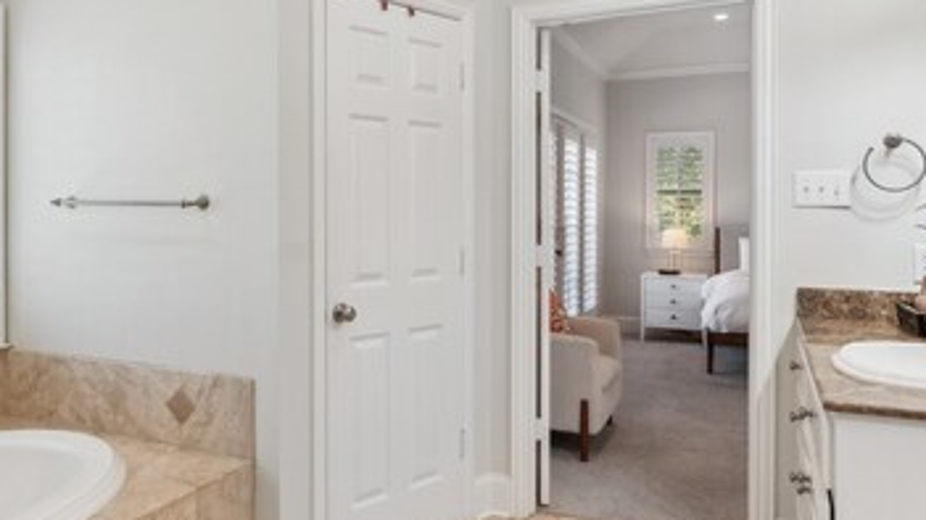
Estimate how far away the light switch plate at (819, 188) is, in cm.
260.4
